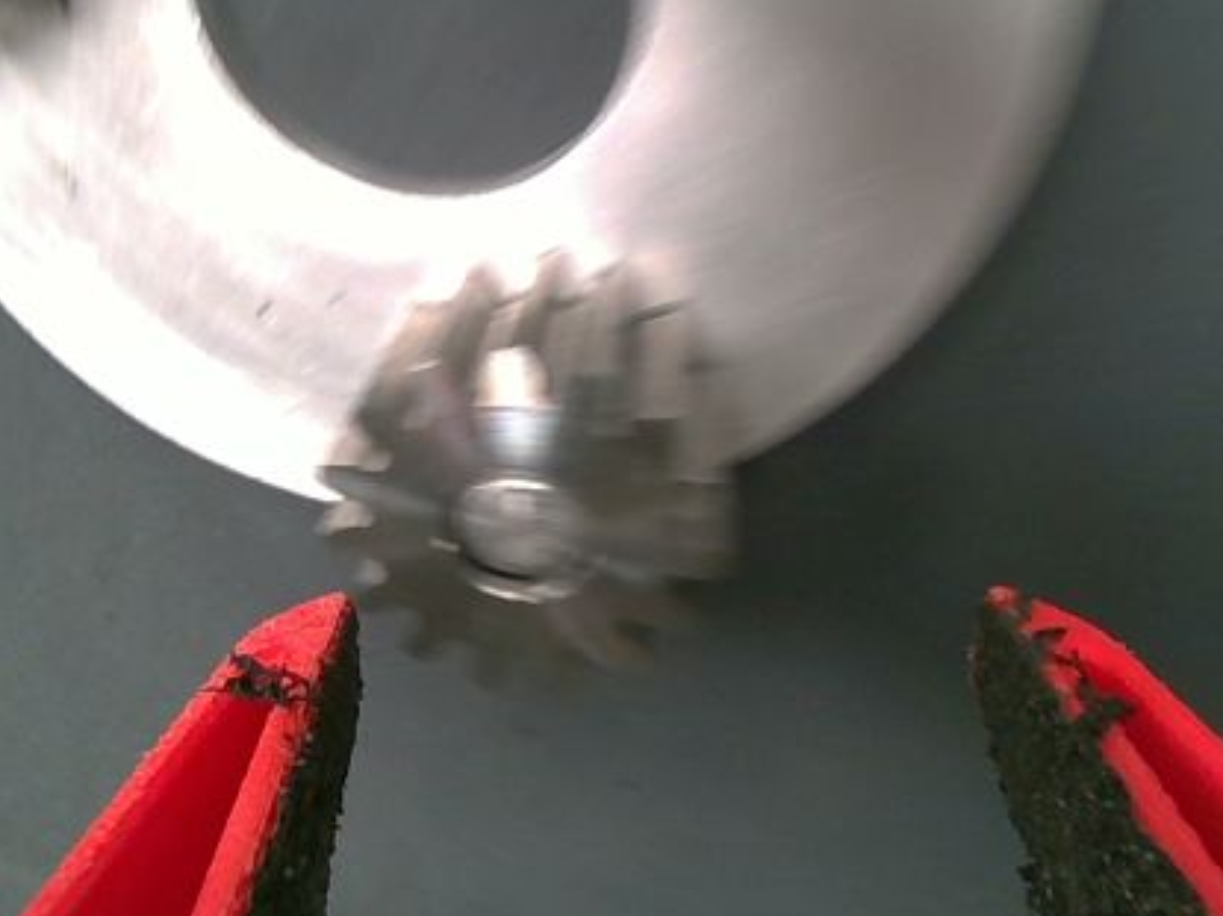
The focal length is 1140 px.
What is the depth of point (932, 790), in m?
0.17
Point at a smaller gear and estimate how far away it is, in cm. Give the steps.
Position in the image: (531, 478)
Endpoints: (334, 462), (720, 462)
Size in the image = 720 - 334 = 386 px
Physical size ≈ 4.0 cm
Distance from the camera = focal length × physical size / size in the image = 1140 × 4.0 / 386 = 11.8 cm
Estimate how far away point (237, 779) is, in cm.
7.4
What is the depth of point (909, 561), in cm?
15.2
